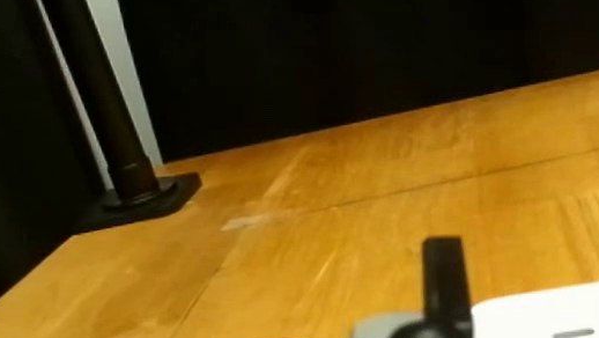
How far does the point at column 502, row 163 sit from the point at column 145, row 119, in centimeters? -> 40.2
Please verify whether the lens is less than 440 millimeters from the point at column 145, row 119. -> no
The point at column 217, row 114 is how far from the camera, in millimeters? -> 834
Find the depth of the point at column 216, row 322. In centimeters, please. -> 43.9
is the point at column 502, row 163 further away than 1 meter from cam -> no
